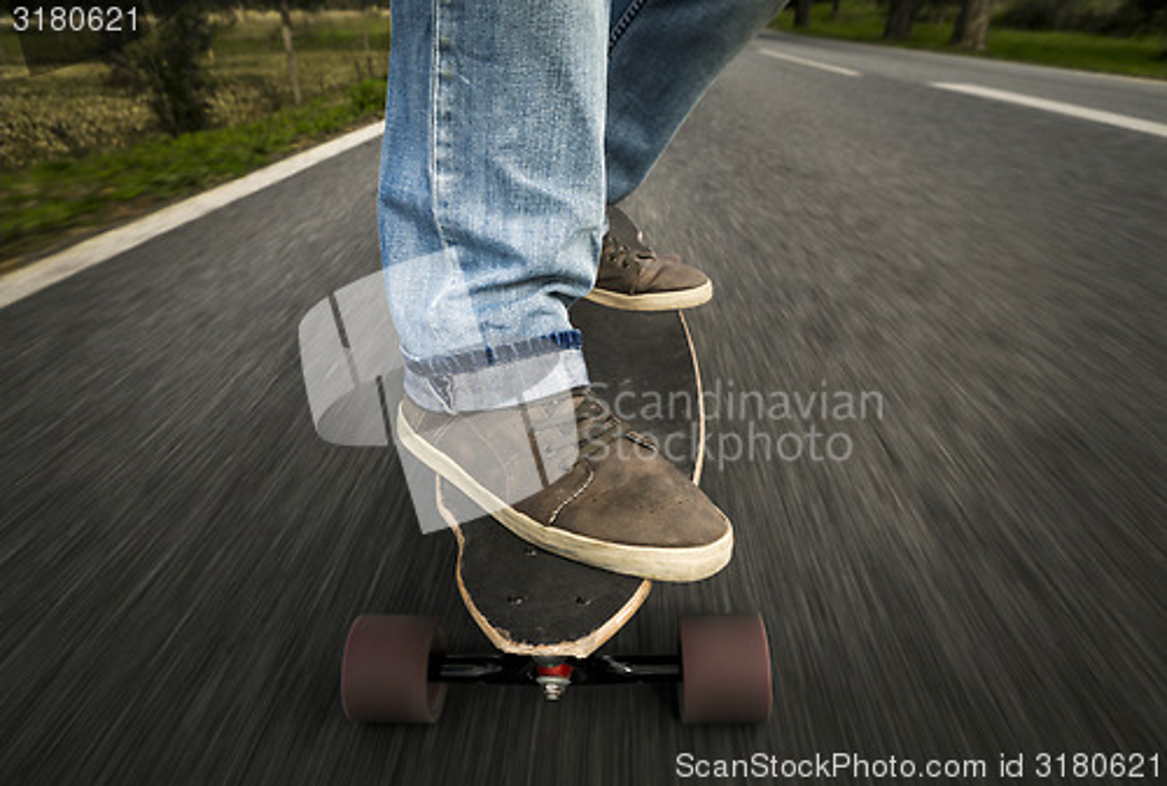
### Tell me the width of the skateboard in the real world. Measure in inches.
Maybe 10.5 in.

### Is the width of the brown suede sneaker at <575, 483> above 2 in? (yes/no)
Yes

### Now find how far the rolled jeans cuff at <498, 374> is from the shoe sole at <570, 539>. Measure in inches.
My estimate is 5.8 in.

